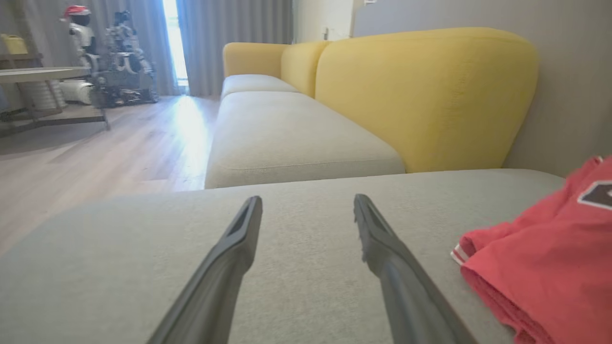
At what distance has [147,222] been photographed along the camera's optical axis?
31.3 centimetres

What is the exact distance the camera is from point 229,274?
0.224ft

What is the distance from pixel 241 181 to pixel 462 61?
0.614 m

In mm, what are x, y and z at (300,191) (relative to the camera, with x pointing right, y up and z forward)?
(-8, -17, 398)

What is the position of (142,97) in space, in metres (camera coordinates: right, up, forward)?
(-1.918, 0.995, 2.684)

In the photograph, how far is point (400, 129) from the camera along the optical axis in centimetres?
75.4

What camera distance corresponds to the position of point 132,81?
2.635m

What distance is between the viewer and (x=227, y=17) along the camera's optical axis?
119.26 inches

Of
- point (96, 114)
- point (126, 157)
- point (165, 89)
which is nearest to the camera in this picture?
point (126, 157)

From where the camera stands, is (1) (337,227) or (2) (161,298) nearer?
(2) (161,298)

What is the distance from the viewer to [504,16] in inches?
27.13

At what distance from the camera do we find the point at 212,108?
2660 mm

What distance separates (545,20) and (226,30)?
11.261 ft

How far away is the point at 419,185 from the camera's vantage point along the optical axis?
0.429m

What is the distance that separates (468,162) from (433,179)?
0.317m

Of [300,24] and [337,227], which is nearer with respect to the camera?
[337,227]

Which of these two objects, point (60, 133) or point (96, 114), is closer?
point (60, 133)

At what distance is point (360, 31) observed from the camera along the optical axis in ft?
5.077

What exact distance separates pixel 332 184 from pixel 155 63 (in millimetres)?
3641

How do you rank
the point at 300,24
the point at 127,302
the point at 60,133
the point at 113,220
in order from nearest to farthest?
the point at 127,302 < the point at 113,220 < the point at 60,133 < the point at 300,24

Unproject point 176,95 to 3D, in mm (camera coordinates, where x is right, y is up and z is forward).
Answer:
(-1813, 1218, 3241)

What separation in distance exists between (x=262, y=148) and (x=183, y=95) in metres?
3.262

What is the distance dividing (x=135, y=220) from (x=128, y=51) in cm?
326.2
